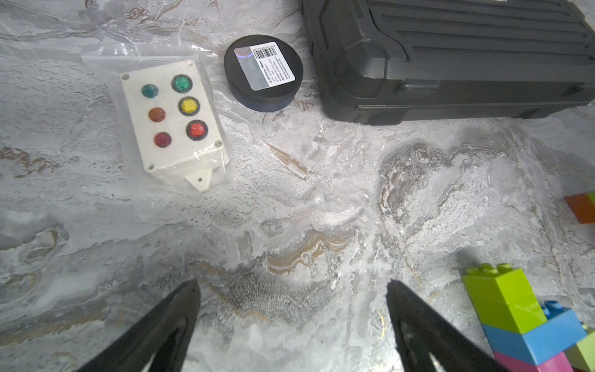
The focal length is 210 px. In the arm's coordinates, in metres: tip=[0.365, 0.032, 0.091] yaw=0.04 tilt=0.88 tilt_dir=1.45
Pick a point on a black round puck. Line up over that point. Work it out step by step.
Black round puck: at (263, 65)
Going straight down, the gripper lands at: (275, 283)
Gap right in the picture ≈ -0.020 m
Gap up in the picture ≈ 0.195 m
Picture right, in the arm's axes = (cos(yaw), sin(yaw)) = (cos(0.04), sin(0.04)) = (0.999, 0.040)
Picture up, in the arm's axes = (-sin(yaw), cos(yaw)) = (-0.040, 0.999)
Move = gap right × picture right + gap up × picture up = -0.020 × (0.999, 0.040) + 0.195 × (-0.040, 0.999) = (-0.028, 0.194) m
Goal = tip + move = (0.365, 0.032) + (-0.028, 0.194) = (0.337, 0.226) m
Distance to move = √((-0.028)² + 0.194²) = 0.196 m
Lined up before the move (within 0.02 m)? 0.196 ≥ 0.02, so no
